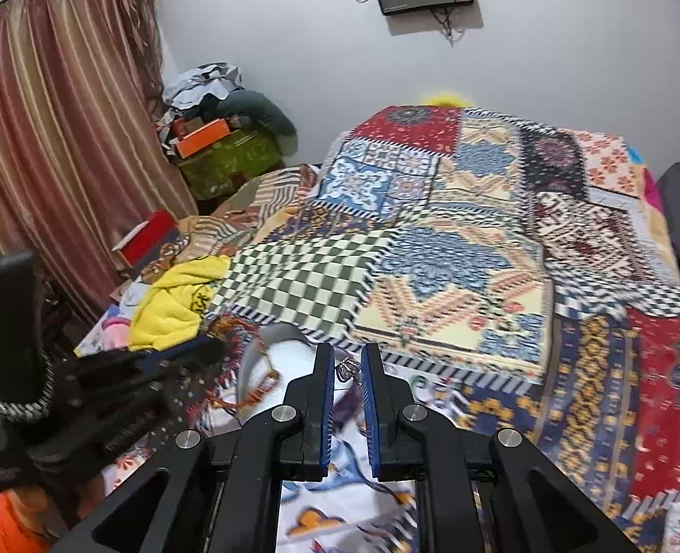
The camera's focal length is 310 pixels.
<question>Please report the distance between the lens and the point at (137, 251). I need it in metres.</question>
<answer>It's roughly 1.028m from the lens.</answer>
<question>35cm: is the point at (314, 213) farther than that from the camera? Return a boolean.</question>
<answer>True</answer>
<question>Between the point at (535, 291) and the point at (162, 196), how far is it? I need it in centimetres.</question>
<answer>roughly 190.4cm</answer>
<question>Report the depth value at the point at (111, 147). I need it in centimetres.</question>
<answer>It's 131.2cm away.</answer>
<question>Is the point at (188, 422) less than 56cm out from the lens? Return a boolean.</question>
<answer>True</answer>
